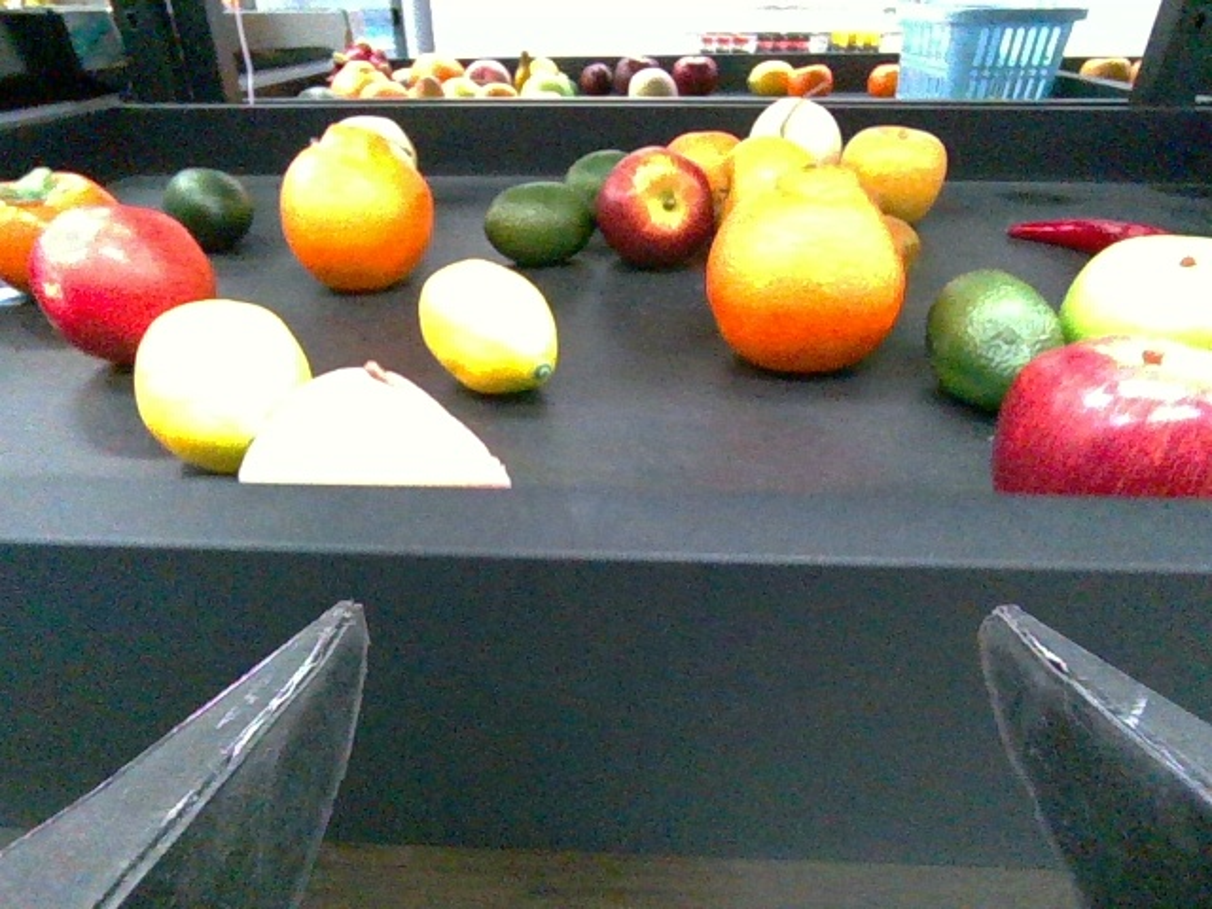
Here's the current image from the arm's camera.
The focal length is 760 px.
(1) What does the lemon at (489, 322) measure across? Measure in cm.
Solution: 6.6 centimetres
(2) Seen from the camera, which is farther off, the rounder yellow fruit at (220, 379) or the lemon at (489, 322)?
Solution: the lemon
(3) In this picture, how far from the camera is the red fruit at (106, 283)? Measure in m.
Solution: 0.361 metres
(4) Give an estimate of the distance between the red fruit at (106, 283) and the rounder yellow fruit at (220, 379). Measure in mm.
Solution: 136 millimetres
